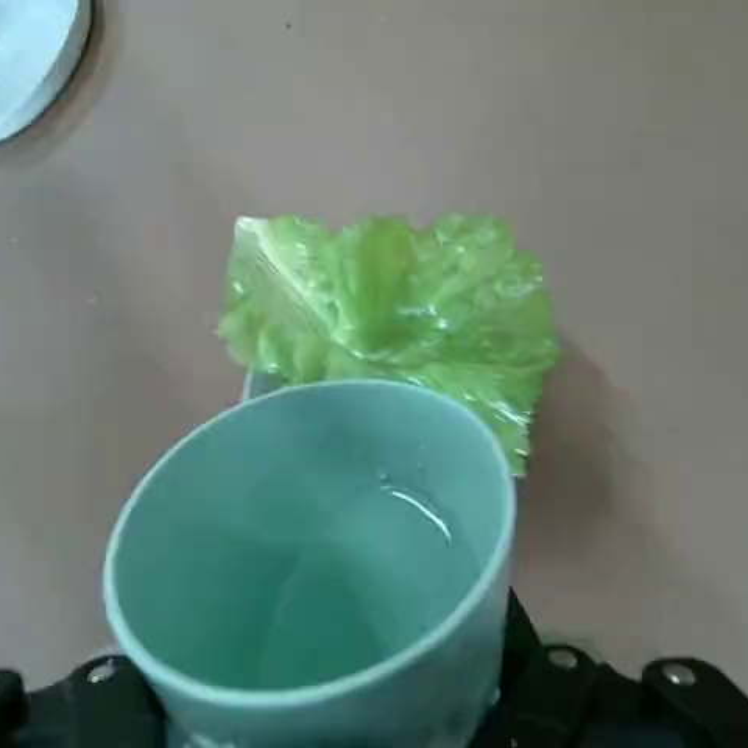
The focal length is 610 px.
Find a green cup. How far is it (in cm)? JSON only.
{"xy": [312, 563], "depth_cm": 15.3}
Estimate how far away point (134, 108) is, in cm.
43.5
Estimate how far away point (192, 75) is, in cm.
42.0
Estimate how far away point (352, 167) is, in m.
0.34
